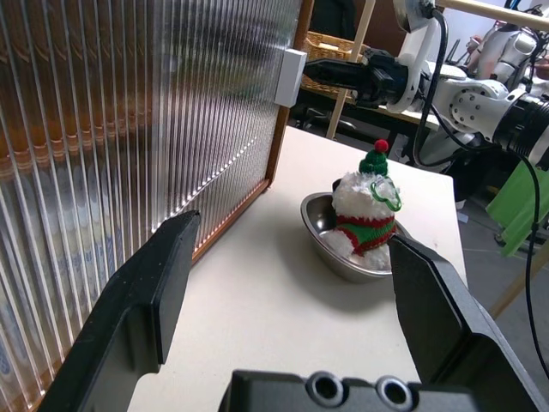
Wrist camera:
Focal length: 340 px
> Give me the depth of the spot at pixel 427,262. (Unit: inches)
3.4 in
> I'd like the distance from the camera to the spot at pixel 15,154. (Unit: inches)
4.8 in
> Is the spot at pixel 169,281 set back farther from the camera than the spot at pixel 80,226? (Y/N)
N
